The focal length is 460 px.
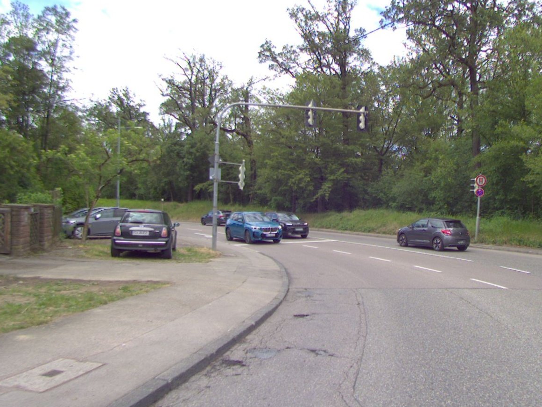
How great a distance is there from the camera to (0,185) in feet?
57.4

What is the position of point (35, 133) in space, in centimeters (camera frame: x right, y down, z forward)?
(-1531, -436, 3245)

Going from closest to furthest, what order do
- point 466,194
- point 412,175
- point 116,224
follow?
point 116,224
point 466,194
point 412,175

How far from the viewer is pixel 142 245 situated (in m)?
13.6

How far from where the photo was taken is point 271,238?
2365 cm

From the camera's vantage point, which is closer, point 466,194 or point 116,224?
point 116,224

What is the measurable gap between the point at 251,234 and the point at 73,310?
17306mm

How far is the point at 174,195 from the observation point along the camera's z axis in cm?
6796

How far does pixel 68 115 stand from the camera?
113 ft

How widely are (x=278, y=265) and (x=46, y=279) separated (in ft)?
20.8

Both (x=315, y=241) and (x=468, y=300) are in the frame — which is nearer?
(x=468, y=300)

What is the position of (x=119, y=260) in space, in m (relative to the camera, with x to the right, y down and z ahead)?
(-3.88, 1.43, 12.37)

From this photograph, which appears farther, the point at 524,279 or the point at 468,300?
the point at 524,279

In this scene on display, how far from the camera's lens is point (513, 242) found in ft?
70.5

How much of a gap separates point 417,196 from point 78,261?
1176 inches

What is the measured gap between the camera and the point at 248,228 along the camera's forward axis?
24060 mm

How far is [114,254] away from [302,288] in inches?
255

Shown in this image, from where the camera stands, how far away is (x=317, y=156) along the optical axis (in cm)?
4371

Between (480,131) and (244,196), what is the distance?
3550 cm

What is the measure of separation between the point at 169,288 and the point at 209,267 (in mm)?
3675

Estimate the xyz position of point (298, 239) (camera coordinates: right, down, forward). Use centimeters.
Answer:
(154, 193, 2528)

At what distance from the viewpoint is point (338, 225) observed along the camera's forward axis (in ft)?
115

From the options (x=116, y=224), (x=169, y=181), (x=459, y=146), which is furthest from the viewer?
(x=169, y=181)
